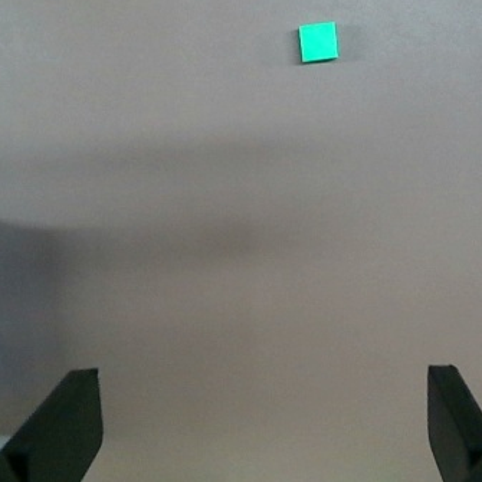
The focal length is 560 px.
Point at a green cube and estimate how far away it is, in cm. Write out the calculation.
Location: (318, 38)
Opposite edges: (316, 23), (320, 60)
Size in the image = sqrt((320 - 316)**2 + (60 - 23)**2) = 37 px
True size ~ 3.6 cm
Depth = focal length * true size / size in the image = 560 * 3.6 / 37 = 54.5 cm
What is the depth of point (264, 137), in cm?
59.6
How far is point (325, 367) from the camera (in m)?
0.648
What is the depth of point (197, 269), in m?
0.628
